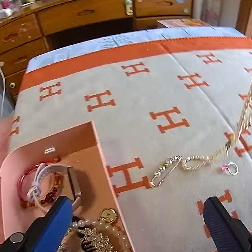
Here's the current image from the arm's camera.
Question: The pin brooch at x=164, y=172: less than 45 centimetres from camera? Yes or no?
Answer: Yes.

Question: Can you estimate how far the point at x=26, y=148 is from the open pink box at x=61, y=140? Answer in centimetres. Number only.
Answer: 4.8

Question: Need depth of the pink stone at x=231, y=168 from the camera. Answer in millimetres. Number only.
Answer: 217

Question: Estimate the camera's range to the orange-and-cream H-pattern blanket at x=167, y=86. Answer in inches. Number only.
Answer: 13.0

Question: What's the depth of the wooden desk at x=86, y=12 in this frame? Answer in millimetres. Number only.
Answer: 850

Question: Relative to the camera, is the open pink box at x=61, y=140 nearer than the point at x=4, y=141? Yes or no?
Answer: Yes.

